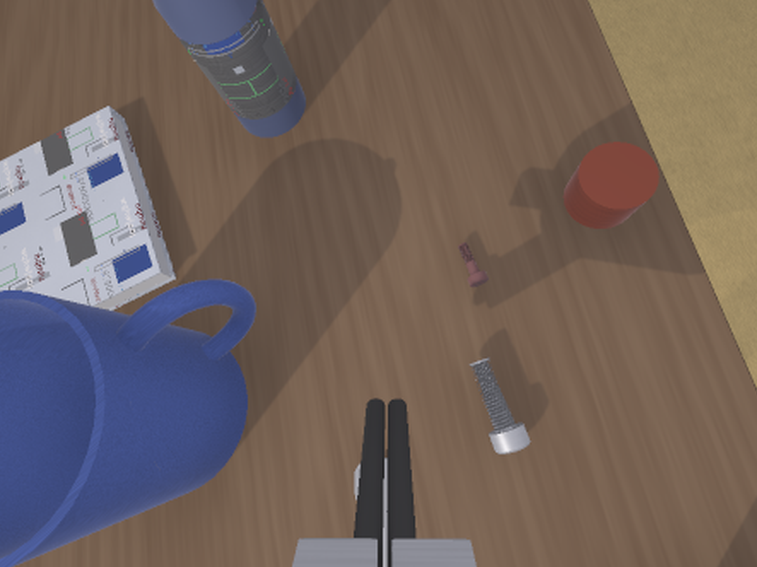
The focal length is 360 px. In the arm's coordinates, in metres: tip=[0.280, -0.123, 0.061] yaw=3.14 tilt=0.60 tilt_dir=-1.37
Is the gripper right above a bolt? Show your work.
Bolt: at (499, 412)
Spot straight below the gripper: (399, 406)
Error right in the picture ≈ 0.045 m
Error up in the picture ≈ -0.001 m
Picture right, in the arm's axes = (cos(yaw), sin(yaw)) = (cos(3.14), sin(3.14)) = (-1.000, 0.002)
Picture up, in the arm's axes = (-sin(yaw), cos(yaw)) = (-0.002, -1.000)
Move = error right × picture right + error up × picture up = 0.045 × (-1.000, 0.002) + (-0.001) × (-0.002, -1.000) = (-0.045, 0.001) m
Target = tip + move = (0.280, -0.123) + (-0.045, 0.001) = (0.235, -0.122) m
Length of the move = √((-0.045)² + 0.001²) = 0.045 m
Lined up (within 0.02 m)? 0.045 ≥ 0.02, so no
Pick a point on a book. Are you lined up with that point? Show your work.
Book: at (43, 226)
Spot straight below the gripper: (399, 406)
Error right in the picture ≈ -0.204 m
Error up in the picture ≈ 0.099 m
Picture right, in the arm's axes = (cos(yaw), sin(yaw)) = (cos(3.14), sin(3.14)) = (-1.000, 0.002)
Picture up, in the arm's axes = (-sin(yaw), cos(yaw)) = (-0.002, -1.000)
Move = error right × picture right + error up × picture up = -0.204 × (-1.000, 0.002) + 0.099 × (-0.002, -1.000) = (0.204, -0.099) m
Target = tip + move = (0.280, -0.123) + (0.204, -0.099) = (0.484, -0.222) m
Length of the move = √(0.204² + (-0.099)²) = 0.227 m
Lined up (within 0.02 m)? 0.227 ≥ 0.02, so no
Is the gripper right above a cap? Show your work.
Cap: at (610, 185)
Spot straight below the gripper: (399, 406)
Error right in the picture ≈ 0.098 m
Error up in the picture ≈ 0.098 m
Picture right, in the arm's axes = (cos(yaw), sin(yaw)) = (cos(3.14), sin(3.14)) = (-1.000, 0.002)
Picture up, in the arm's axes = (-sin(yaw), cos(yaw)) = (-0.002, -1.000)
Move = error right × picture right + error up × picture up = 0.098 × (-1.000, 0.002) + 0.098 × (-0.002, -1.000) = (-0.098, -0.098) m
Target = tip + move = (0.280, -0.123) + (-0.098, -0.098) = (0.182, -0.221) m
Length of the move = √((-0.098)² + (-0.098)²) = 0.139 m
Lined up (within 0.02 m)? 0.139 ≥ 0.02, so no
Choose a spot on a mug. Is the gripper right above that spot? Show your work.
Mug: at (38, 420)
Spot straight below the gripper: (399, 406)
Error right in the picture ≈ -0.158 m
Error up in the picture ≈ -0.006 m
Picture right, in the arm's axes = (cos(yaw), sin(yaw)) = (cos(3.14), sin(3.14)) = (-1.000, 0.002)
Picture up, in the arm's axes = (-sin(yaw), cos(yaw)) = (-0.002, -1.000)
Move = error right × picture right + error up × picture up = -0.158 × (-1.000, 0.002) + (-0.006) × (-0.002, -1.000) = (0.158, 0.006) m
Target = tip + move = (0.280, -0.123) + (0.158, 0.006) = (0.438, -0.117) m
Length of the move = √(0.158² + 0.006²) = 0.158 m
Lined up (within 0.02 m)? 0.158 ≥ 0.02, so no
